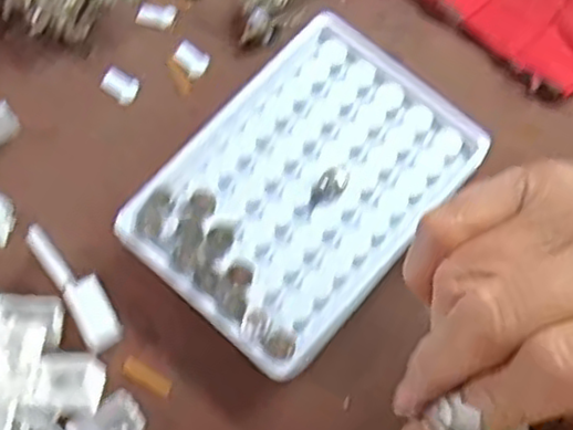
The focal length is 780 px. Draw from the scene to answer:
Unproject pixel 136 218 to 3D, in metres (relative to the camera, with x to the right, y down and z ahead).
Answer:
(-0.061, 0.001, 0.321)

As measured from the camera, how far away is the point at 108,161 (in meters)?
0.357

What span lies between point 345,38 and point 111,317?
0.512 ft

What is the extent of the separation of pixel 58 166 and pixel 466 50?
195mm

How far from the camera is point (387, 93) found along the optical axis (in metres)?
0.334

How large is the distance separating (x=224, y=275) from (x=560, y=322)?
15.3 cm

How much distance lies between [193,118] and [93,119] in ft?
0.151

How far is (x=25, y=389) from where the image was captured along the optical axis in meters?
0.310

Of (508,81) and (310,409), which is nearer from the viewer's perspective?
(310,409)

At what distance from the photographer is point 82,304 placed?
31.9 cm

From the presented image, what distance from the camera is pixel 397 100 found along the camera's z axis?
33.3 centimetres

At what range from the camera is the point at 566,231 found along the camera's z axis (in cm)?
20.3

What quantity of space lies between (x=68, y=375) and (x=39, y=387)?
0.041 feet

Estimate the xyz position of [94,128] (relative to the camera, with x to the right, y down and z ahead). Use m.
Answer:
(-0.088, -0.040, 0.361)

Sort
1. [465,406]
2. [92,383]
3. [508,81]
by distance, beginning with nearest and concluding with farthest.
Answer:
[465,406]
[92,383]
[508,81]

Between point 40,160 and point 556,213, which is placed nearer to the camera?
point 556,213

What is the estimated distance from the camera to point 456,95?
1.177 feet

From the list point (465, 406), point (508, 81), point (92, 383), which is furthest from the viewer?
point (508, 81)

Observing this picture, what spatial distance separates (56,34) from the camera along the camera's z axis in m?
0.368

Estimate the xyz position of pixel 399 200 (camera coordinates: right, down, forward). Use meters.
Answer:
(0.047, -0.006, 0.320)

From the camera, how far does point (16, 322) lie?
0.320 meters

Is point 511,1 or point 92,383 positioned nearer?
point 92,383

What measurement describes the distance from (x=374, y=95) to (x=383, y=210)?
5.2cm
